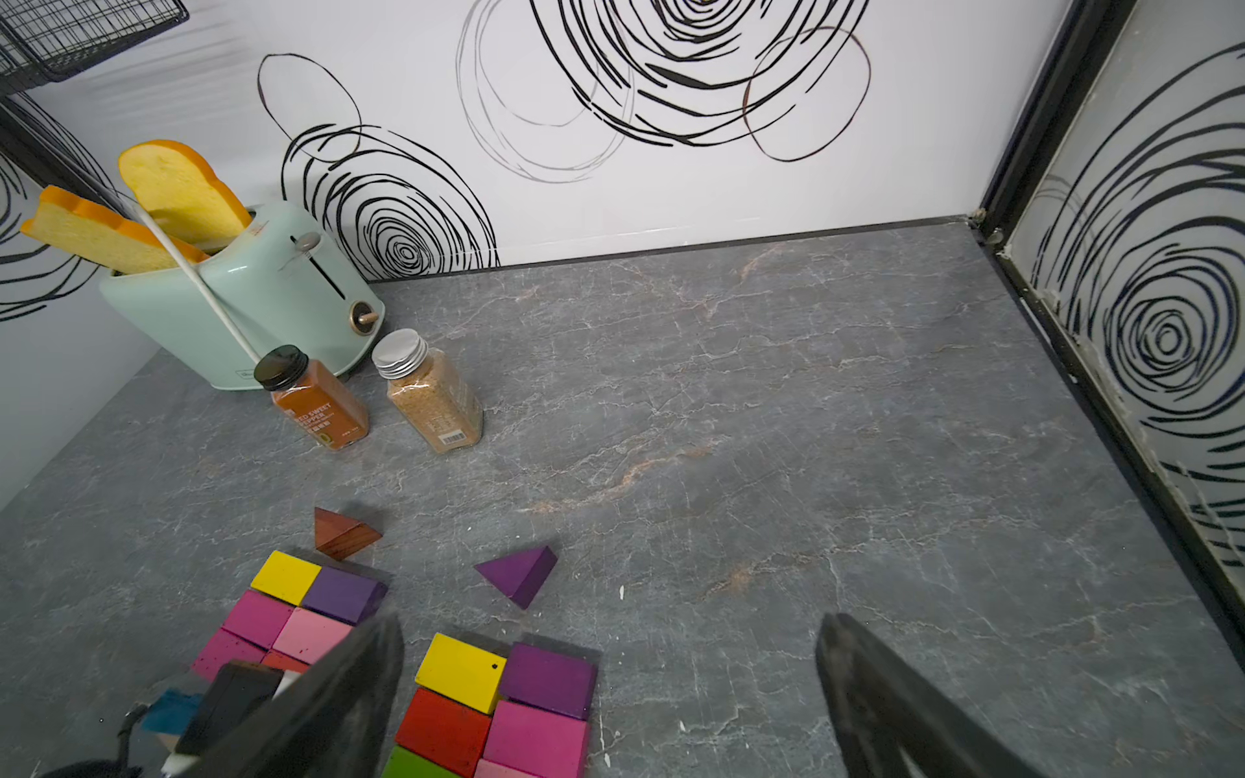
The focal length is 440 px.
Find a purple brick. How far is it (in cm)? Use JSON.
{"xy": [546, 679], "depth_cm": 28.3}
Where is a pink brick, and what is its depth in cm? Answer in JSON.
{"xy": [313, 633], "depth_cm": 33.3}
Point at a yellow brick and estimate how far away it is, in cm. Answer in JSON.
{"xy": [460, 671], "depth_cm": 29.6}
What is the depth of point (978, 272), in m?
0.427
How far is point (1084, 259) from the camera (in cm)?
39.9
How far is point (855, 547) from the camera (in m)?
0.304
